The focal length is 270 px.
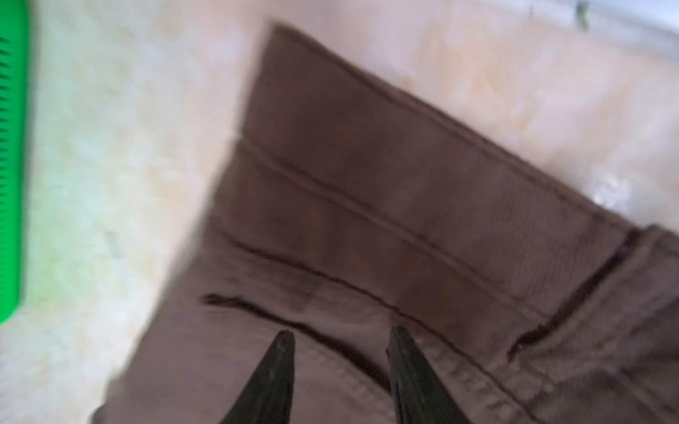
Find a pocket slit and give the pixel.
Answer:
[285, 321]

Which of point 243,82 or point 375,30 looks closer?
point 375,30

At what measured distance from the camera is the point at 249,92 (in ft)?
0.435

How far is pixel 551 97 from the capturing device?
0.092 metres

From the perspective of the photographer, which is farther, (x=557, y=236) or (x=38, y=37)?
(x=38, y=37)

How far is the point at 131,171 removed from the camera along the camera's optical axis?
176 millimetres

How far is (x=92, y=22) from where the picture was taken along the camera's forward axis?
0.535ft

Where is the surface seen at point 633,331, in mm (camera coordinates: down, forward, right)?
(39, 95, 103)

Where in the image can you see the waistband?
[409, 164]

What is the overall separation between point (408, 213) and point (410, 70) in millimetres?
55

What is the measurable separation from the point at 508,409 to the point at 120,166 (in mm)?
252

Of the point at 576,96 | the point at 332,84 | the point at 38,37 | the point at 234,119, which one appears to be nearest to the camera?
the point at 576,96

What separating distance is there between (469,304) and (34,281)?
1.230ft

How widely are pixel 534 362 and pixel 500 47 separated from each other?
0.114 metres

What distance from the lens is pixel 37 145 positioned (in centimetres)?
21.2

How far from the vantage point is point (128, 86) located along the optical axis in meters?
0.163

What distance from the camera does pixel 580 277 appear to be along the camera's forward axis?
99mm

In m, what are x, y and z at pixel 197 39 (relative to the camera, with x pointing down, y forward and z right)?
(-0.085, 0.138, -0.075)

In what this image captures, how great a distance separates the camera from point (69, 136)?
19.4 cm
